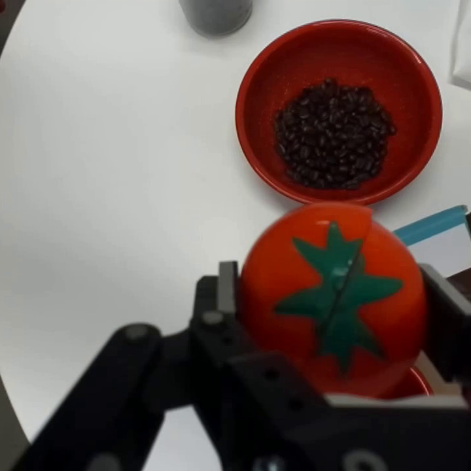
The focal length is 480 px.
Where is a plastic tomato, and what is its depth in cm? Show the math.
Location: (332, 303)
Opposite edges: (260, 237), (417, 353)
Size in pixels = √((417 − 260)² + (353 − 237)²) = 195 px
True size ≈ 6.0 cm
Distance = focal length × true size ÷ size in pixels = 480 × 6.0 ÷ 195 = 14.8 cm
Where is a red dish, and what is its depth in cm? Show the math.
Location: (344, 50)
Opposite edges: (236, 108), (441, 115)
Size in pixels = √((441 − 236)² + (115 − 108)²) = 205 px
True size ≈ 16.2 cm
Distance = focal length × true size ÷ size in pixels = 480 × 16.2 ÷ 205 = 37.9 cm
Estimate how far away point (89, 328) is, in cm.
43.4
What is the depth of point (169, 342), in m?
0.121
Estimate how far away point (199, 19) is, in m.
0.443
